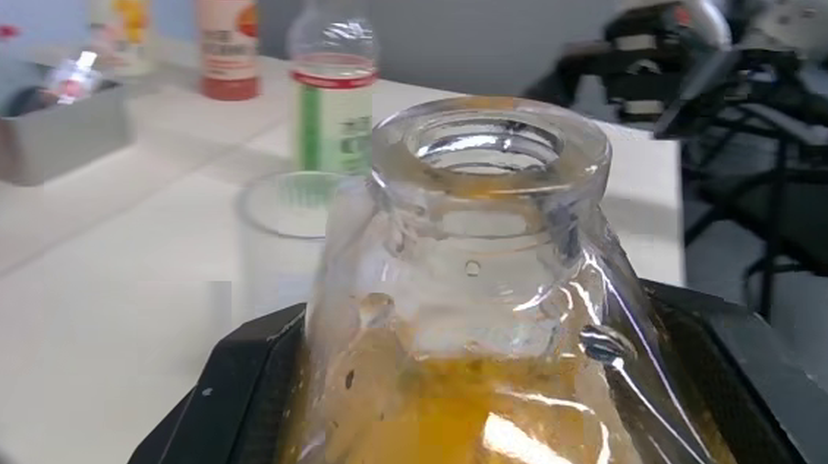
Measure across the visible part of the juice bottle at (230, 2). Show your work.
Actual size ≈ 6.0 cm
Endpoints: (197, 5), (255, 0)
Size in the image = √((255 − 197)² + (5 − 0)²) = 58 px
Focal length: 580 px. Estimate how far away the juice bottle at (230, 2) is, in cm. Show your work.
Distance = focal length × actual size ÷ size in the image = 580 × 6.0 ÷ 58 = 60.0 cm
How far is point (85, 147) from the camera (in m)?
0.457
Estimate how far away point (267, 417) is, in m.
0.069
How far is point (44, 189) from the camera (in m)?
0.428
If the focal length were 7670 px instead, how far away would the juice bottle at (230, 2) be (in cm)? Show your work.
Distance = focal length × actual size ÷ size in the image = 7670 × 6.0 ÷ 58 = 793.4 cm
